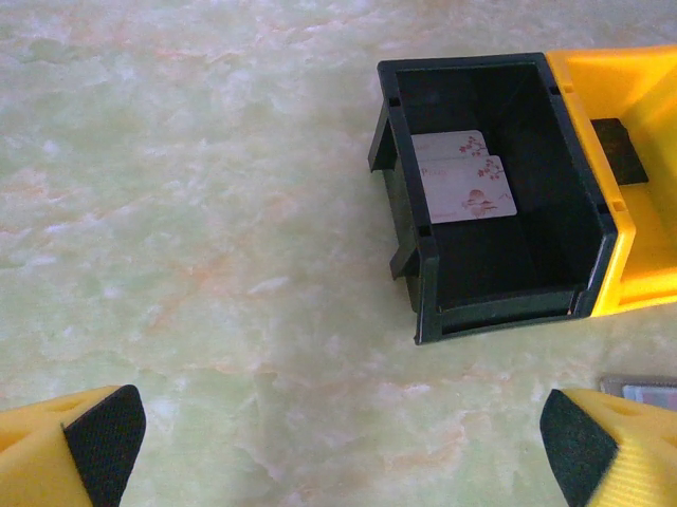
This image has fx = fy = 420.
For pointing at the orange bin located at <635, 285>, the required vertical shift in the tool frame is down.
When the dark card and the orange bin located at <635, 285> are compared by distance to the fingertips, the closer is the orange bin.
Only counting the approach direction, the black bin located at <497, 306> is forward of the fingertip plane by 6 in.
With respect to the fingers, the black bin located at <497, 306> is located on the right.
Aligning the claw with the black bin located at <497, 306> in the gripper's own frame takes 4 in to the right and 3 in down.
